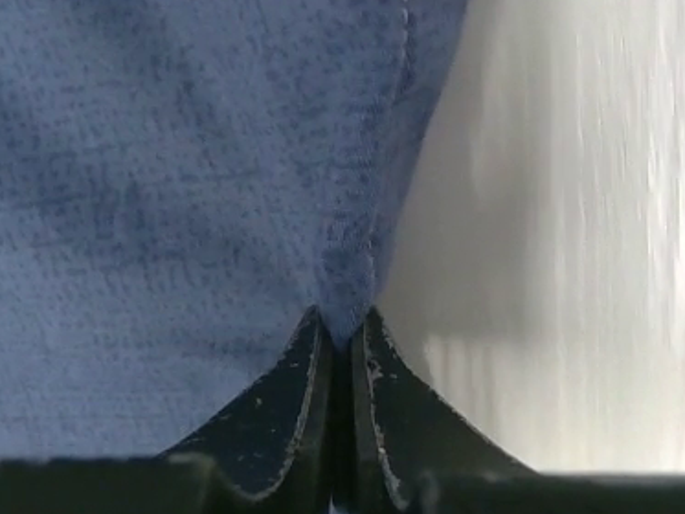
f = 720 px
**Tell me how far into the scene pixel [430, 358] sits, measured from the camera.
a. 5 centimeters
b. 25 centimeters
c. 15 centimeters
d. 9 centimeters**
c

**From this vantage point, how far off is pixel [417, 184]?
a. 7 centimeters
b. 4 centimeters
c. 13 centimeters**
c

**Pixel [597, 437] and pixel [252, 393]: which is further from the camera?
a. pixel [252, 393]
b. pixel [597, 437]**
b

**How much distance separates the camera from pixel [250, 272]?
a. 4 centimeters
b. 15 centimeters
c. 7 centimeters
d. 2 centimeters**
b

**Please report the distance between the lens and pixel [595, 11].
a. 11 centimeters
b. 6 centimeters
c. 3 centimeters**
a

**Tell me the distance from the viewpoint to pixel [636, 8].
a. 18 centimeters
b. 11 centimeters**
b

